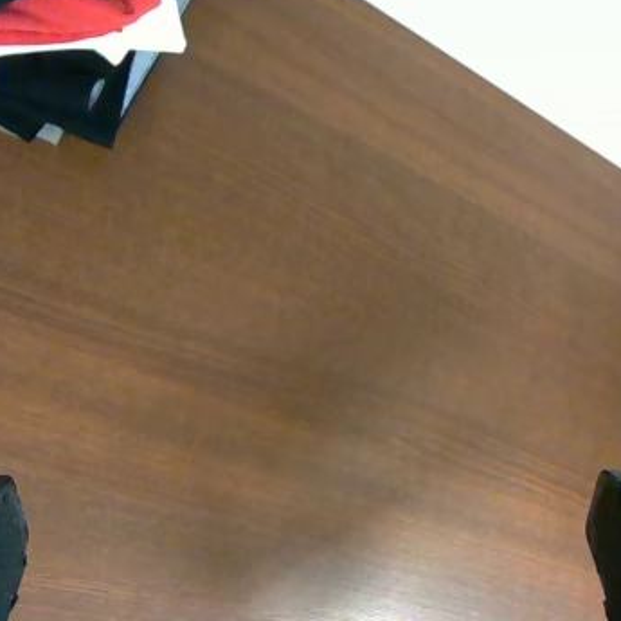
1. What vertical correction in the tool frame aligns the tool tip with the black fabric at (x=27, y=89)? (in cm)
2.5 up
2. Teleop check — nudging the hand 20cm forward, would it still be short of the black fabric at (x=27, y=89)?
Yes
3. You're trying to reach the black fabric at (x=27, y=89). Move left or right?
left
